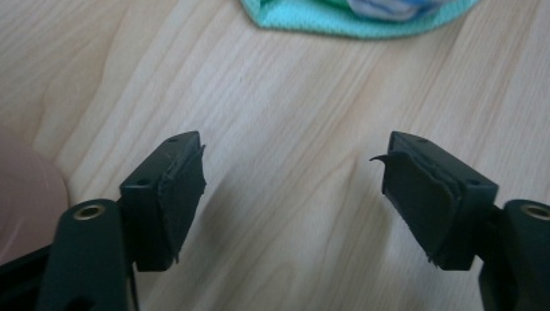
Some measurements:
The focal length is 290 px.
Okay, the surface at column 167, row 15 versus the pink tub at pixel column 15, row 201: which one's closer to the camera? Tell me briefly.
The pink tub at pixel column 15, row 201 is closer to the camera.

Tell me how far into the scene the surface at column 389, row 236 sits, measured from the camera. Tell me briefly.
0.104 m from the camera.

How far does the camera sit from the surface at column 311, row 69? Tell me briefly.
Looks like 0.130 m.

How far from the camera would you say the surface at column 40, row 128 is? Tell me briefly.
Somewhere near 0.123 m.

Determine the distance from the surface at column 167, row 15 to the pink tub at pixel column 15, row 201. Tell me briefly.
0.106 m or so.

